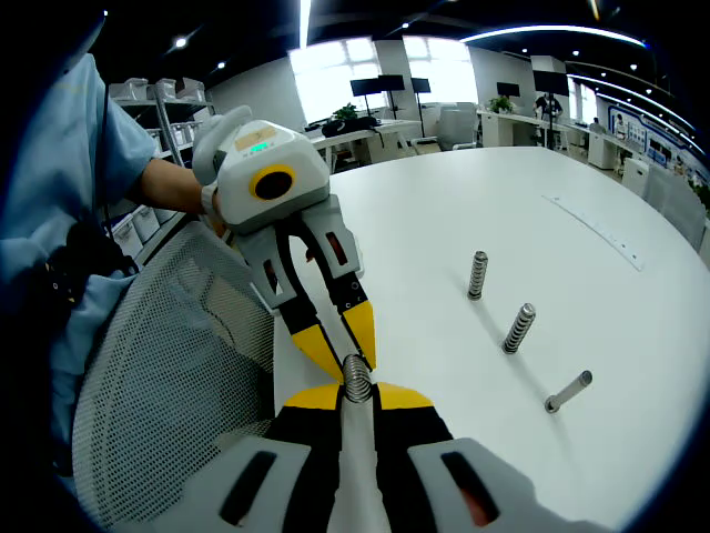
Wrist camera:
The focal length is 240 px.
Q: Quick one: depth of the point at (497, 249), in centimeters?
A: Depth: 29.8 centimeters.
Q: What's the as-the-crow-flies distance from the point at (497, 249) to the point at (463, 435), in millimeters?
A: Around 256 millimeters, point to point.
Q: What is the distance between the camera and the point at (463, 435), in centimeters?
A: 14.2 centimeters or so.
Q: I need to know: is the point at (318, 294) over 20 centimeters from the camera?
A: yes
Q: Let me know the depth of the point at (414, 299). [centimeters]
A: It's 26.6 centimeters away.
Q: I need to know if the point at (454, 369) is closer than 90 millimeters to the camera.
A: no
